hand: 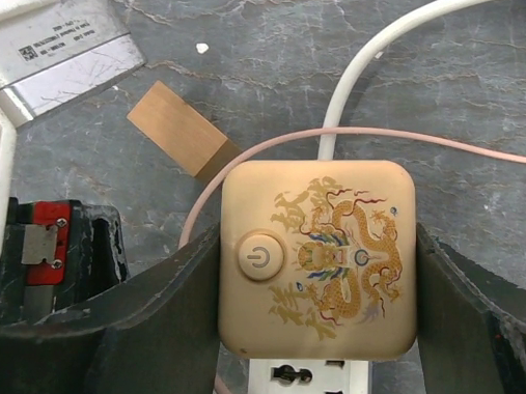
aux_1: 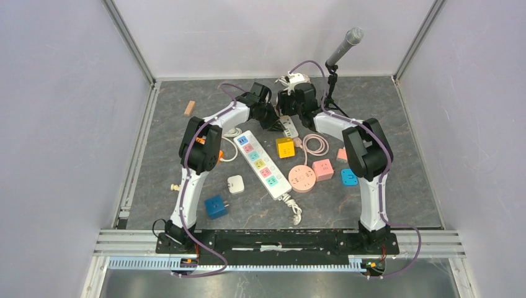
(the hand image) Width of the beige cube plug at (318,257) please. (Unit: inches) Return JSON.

{"estimate_in": 2.1}

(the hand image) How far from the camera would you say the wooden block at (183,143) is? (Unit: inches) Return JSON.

{"estimate_in": 8.4}

